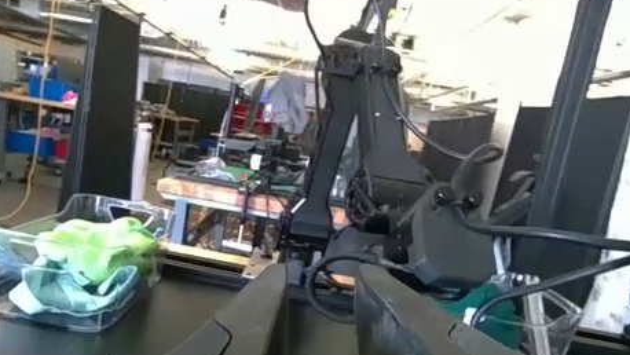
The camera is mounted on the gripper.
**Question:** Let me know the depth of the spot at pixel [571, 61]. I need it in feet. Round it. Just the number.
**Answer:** 2

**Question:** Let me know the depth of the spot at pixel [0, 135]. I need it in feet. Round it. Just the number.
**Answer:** 15

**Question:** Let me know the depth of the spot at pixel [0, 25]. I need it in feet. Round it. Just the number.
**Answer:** 16

